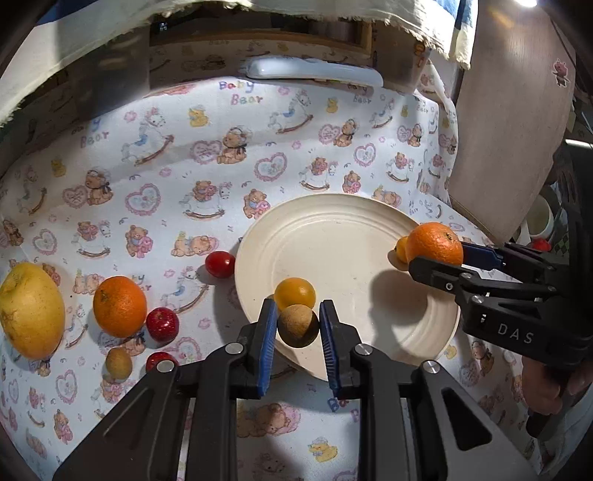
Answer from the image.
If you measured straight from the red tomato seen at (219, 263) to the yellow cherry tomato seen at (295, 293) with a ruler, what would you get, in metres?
It's about 0.071 meters.

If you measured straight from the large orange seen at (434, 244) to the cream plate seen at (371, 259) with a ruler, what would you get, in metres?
It's about 0.074 meters.

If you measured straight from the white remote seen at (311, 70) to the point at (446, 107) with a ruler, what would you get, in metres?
It's about 0.264 meters.

